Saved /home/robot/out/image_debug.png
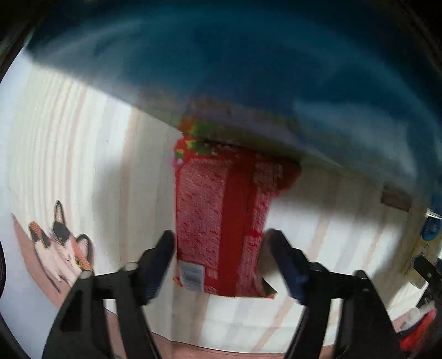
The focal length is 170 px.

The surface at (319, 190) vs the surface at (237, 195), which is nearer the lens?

That would be the surface at (237, 195).

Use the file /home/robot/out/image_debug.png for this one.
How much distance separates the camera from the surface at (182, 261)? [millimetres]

Around 95 mm.

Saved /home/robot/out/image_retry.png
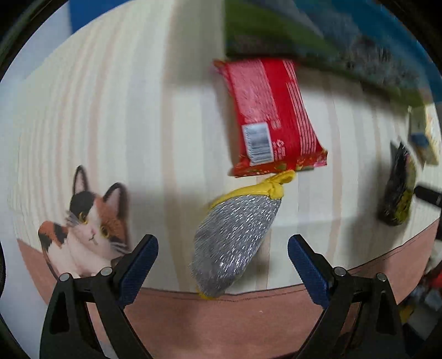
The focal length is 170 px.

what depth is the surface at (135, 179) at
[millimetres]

It's about 145 mm away.

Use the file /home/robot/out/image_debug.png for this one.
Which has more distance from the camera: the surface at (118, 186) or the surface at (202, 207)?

That's the surface at (118, 186).

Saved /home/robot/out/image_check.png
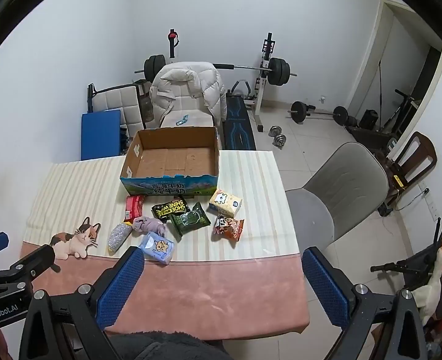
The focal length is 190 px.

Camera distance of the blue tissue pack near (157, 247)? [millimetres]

Estimated at 525 mm.

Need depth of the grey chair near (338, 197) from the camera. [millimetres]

Around 916 mm.

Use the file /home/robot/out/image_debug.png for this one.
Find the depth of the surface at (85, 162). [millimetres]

I'd estimate 115 mm.

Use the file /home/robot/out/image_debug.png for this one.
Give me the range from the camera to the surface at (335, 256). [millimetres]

109 mm, roughly.

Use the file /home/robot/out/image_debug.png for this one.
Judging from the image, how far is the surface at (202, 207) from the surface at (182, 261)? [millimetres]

Around 38 mm.

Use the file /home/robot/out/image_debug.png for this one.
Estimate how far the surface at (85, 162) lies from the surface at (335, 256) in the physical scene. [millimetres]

Roughly 233 mm in a straight line.

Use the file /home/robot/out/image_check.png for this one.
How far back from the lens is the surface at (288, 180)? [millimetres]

Maybe 1670 mm.

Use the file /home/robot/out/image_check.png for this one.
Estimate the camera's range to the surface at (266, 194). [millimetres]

It's about 696 mm away.

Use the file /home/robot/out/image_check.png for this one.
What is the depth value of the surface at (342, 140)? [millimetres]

Around 2198 mm.

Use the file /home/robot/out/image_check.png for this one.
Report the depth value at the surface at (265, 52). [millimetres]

It's about 1636 mm away.

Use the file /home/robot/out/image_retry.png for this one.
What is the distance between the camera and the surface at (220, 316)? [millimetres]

Close to 152 mm.

